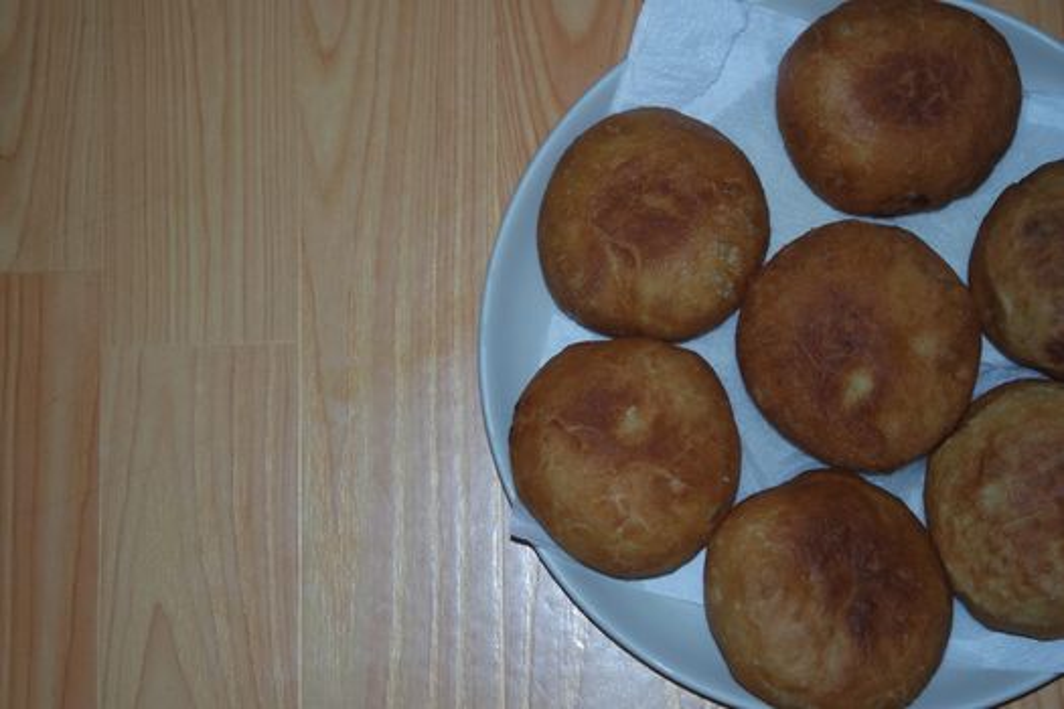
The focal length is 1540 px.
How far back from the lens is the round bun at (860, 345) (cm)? 54.2
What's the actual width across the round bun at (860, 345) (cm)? 8.8
